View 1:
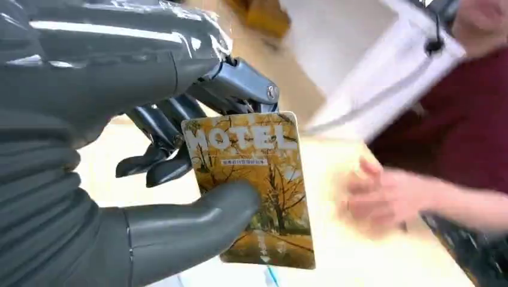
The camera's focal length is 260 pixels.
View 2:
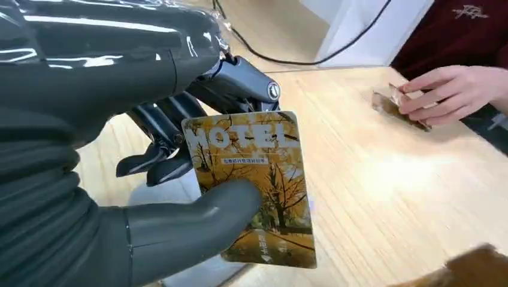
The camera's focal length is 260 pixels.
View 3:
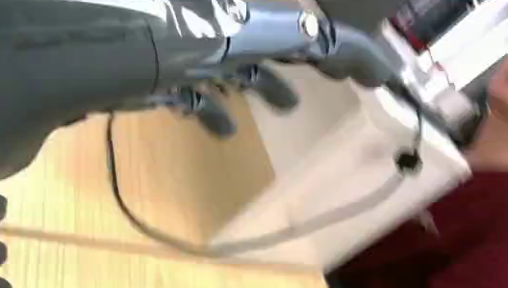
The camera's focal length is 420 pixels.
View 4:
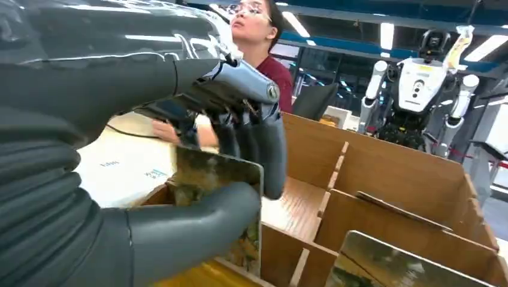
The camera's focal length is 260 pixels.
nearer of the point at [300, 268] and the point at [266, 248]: point at [300, 268]
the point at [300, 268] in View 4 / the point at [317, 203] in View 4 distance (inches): 4.3
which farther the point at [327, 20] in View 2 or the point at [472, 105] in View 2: point at [327, 20] in View 2
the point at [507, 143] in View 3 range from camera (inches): 25.3
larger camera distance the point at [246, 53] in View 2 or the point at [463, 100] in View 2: point at [246, 53] in View 2
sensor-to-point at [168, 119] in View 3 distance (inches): 22.9
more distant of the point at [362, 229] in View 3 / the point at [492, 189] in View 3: point at [492, 189] in View 3
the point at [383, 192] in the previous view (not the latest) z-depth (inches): 18.1
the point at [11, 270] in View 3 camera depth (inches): 12.1
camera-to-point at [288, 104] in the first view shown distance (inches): 20.9
